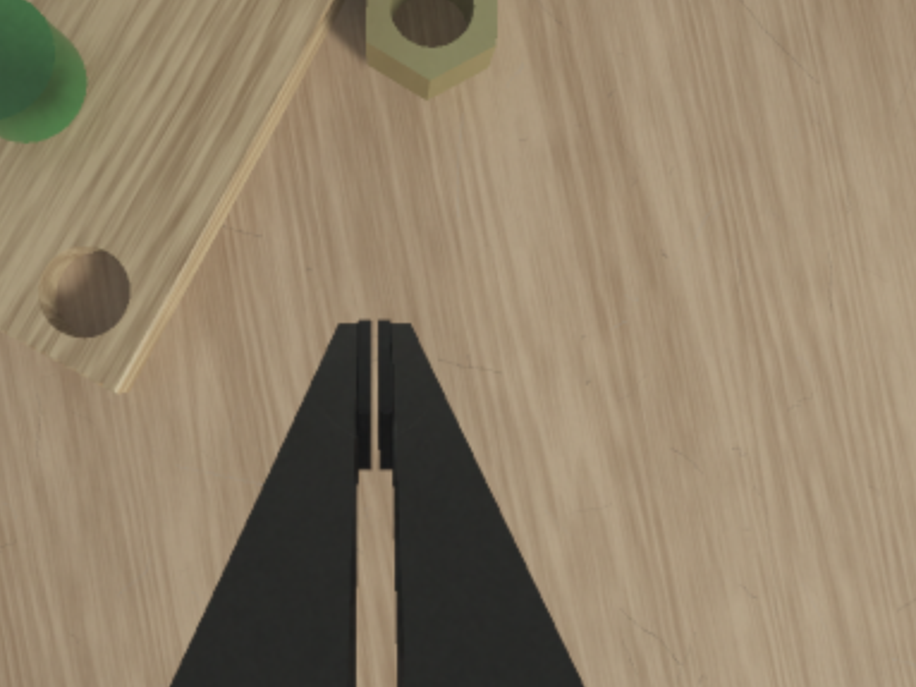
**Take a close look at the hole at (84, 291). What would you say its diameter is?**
about 18 mm

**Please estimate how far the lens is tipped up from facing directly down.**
about 5°

